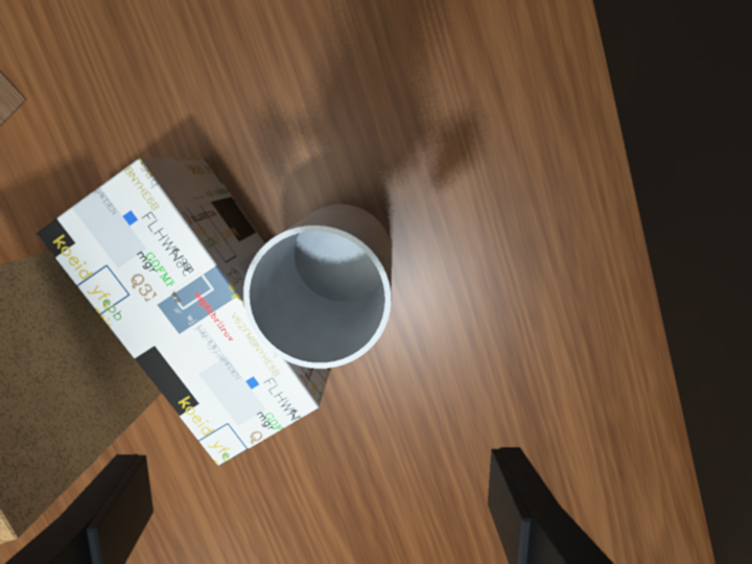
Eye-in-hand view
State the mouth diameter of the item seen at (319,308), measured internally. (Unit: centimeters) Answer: 6.8 cm
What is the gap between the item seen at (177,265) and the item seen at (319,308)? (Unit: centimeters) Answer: 0.5 cm
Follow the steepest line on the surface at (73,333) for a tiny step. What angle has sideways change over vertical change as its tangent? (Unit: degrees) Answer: 0 degrees
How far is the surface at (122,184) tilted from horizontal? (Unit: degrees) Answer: 0 degrees
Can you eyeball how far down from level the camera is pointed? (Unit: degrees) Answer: 76 degrees
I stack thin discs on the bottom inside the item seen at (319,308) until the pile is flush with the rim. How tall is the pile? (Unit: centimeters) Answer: 11.6 cm
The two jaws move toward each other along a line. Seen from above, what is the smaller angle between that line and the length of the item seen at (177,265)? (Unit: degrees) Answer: 57 degrees
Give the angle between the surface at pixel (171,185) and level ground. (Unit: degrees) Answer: 90 degrees
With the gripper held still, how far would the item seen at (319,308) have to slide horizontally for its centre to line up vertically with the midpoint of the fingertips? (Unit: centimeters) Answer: 2.4 cm
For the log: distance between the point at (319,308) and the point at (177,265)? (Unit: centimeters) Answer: 10.3 cm
